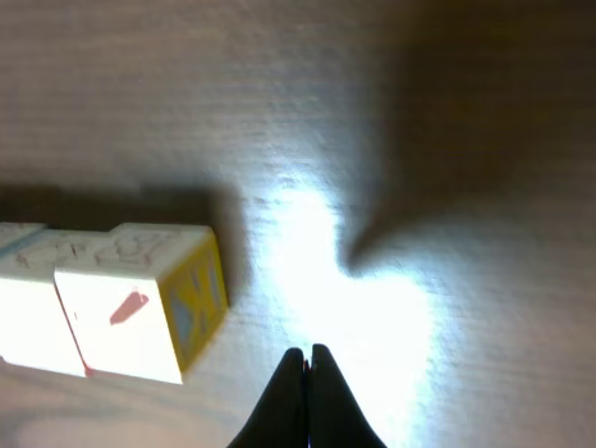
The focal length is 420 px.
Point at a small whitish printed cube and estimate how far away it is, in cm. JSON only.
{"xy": [142, 293], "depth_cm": 9.7}
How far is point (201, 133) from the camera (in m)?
0.106
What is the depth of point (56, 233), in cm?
12.9
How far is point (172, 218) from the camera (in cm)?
11.9
